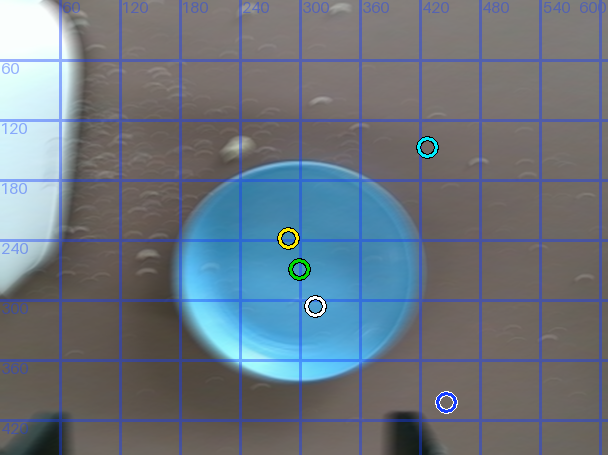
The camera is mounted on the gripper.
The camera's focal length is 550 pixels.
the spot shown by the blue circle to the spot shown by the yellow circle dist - 22.5 centimeters
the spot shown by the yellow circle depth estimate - 45.5 centimeters
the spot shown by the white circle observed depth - 47.8 centimeters
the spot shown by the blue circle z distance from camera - 52.6 centimeters
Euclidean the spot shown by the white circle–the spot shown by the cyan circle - 16.4 centimeters
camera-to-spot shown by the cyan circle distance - 44.1 centimeters
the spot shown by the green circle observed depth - 46.5 centimeters
